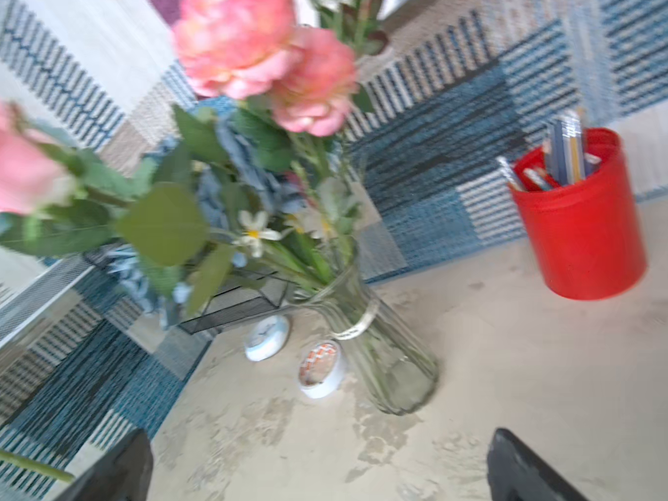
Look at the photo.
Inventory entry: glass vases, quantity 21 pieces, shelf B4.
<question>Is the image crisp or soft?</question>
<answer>The image is somewhat soft and hazy.</answer>
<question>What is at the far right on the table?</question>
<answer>It is a red cup holding pens or pencils.</answer>
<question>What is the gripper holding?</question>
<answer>The gripper isn't holding anything.</answer>
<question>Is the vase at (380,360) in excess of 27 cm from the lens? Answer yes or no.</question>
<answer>yes</answer>
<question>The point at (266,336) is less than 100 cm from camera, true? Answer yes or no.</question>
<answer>yes</answer>
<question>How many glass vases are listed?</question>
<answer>The entry lists 21 pieces.</answer>
